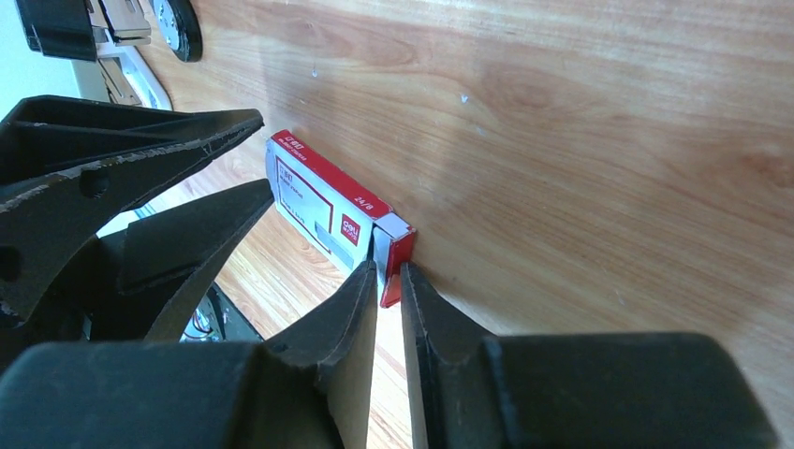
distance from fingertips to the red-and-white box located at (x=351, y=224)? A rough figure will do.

19mm

